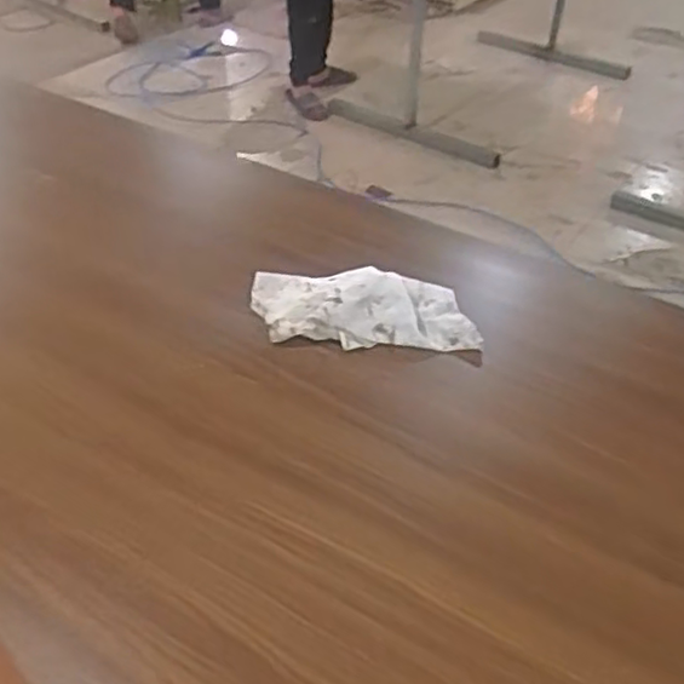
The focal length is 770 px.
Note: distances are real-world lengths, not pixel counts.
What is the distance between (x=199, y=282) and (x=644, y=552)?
0.543 meters

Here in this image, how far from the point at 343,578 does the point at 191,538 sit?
12.6 cm

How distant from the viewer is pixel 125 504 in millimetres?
643

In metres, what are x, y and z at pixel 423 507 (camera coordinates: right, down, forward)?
(0.068, 0.140, 0.651)

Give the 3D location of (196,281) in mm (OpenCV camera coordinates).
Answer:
(-167, -69, 890)

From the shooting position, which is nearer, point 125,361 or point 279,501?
point 279,501

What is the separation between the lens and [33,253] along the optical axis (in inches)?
37.19

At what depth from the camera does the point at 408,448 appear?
2.308 ft

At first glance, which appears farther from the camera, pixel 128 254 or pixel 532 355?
pixel 128 254

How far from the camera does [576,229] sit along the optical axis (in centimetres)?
256.6

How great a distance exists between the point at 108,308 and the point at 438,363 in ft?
1.207

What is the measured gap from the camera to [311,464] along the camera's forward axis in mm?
682

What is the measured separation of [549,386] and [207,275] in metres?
0.403

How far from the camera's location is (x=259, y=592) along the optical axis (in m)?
0.582

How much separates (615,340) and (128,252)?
571 mm

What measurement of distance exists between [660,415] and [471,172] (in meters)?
2.163

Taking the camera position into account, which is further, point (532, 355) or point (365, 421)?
point (532, 355)

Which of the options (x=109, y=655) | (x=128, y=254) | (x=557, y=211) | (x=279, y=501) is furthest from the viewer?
(x=557, y=211)

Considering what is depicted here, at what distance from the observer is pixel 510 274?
90.2 cm

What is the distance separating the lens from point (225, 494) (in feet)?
2.143

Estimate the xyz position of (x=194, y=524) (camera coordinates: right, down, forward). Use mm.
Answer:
(-121, 149, 627)

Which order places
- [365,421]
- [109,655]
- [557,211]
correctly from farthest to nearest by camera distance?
[557,211] → [365,421] → [109,655]

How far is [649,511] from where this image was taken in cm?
65.0
